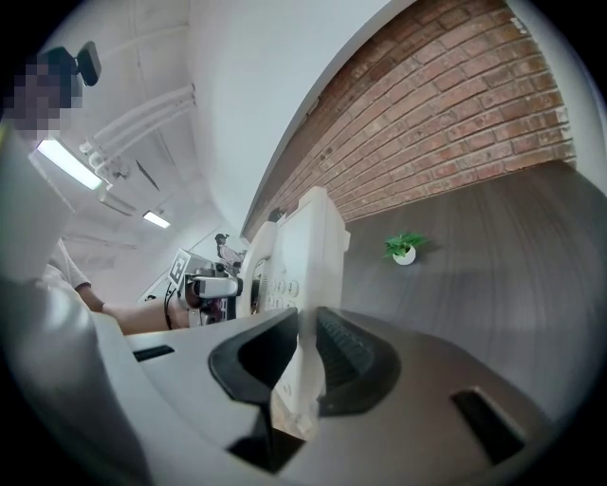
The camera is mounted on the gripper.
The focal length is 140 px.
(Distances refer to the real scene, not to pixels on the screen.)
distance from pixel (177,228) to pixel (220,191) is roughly two hundred fifty-five centimetres
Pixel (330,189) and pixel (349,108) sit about forty-nine centimetres from each other.
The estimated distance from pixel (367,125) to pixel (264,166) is seventy-six centimetres.
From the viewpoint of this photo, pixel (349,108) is fifty centimetres away.
